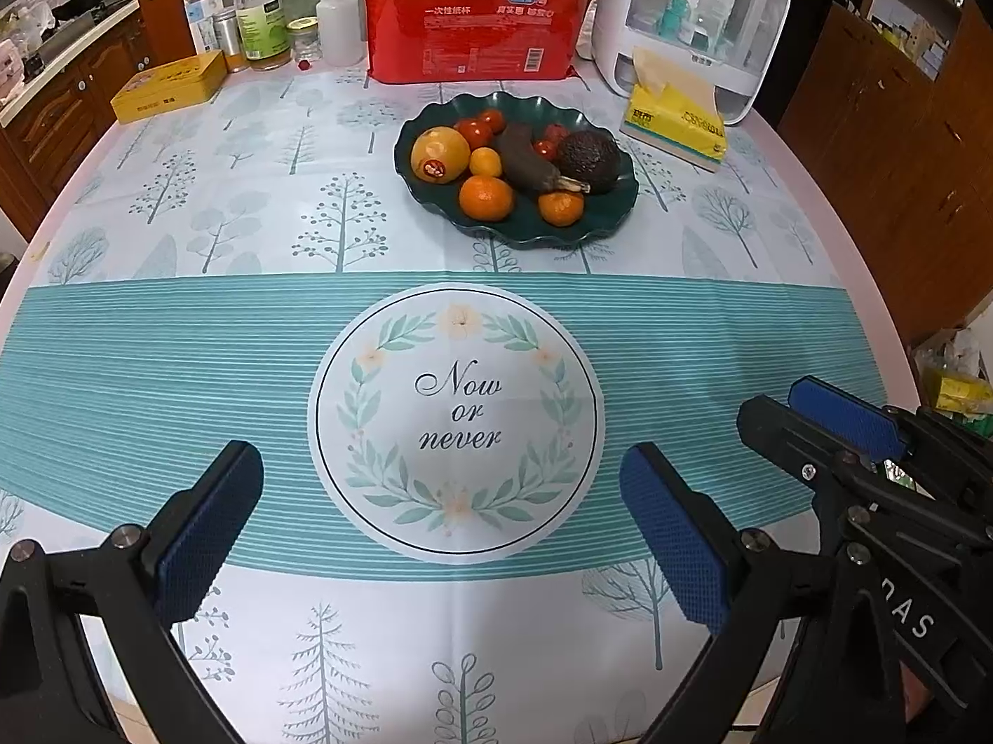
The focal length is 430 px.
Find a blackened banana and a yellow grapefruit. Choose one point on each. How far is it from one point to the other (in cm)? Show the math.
Blackened banana: pixel (527, 158), depth: about 34.5 cm
Yellow grapefruit: pixel (440, 153), depth: about 35.9 cm
Gap across the image: about 7.5 cm
Depth gap = 35.9 - 34.5 = 1.4 cm
Distance = sqrt(gap across the image^2 + depth gap^2) = sqrt(7.5^2 + 1.4^2) = 7.6 cm
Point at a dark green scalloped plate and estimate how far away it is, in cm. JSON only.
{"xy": [608, 221], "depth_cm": 35.3}
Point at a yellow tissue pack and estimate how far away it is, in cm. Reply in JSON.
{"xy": [678, 120], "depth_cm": 41.1}
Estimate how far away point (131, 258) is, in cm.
35.1
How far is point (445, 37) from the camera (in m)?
0.45
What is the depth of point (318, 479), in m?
0.26
